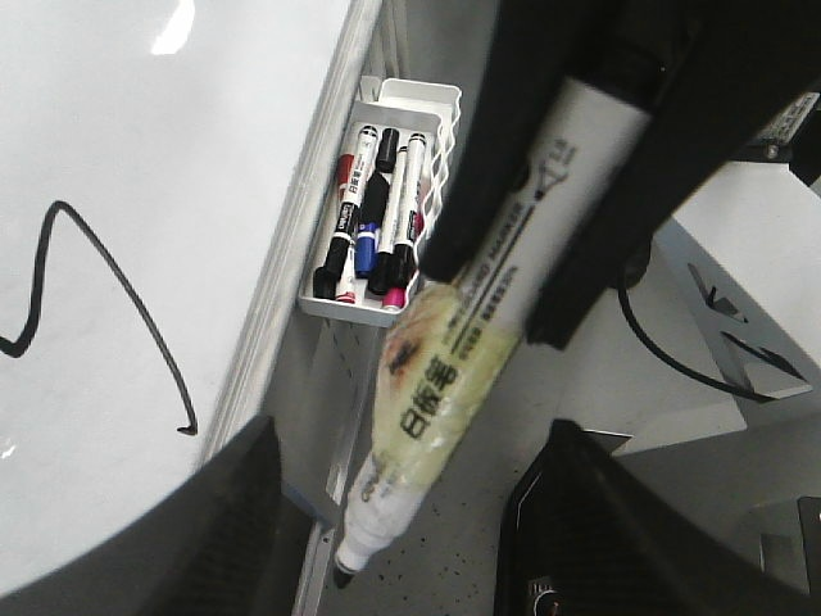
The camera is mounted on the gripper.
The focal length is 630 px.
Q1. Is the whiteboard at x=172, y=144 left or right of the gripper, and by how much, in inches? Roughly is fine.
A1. left 4

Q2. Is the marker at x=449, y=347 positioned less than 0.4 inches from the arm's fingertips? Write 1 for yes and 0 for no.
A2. 0

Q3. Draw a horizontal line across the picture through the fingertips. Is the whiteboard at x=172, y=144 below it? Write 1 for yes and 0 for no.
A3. 0

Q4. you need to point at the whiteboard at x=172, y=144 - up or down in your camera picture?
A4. up

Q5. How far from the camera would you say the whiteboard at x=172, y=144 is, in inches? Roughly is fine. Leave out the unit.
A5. 11

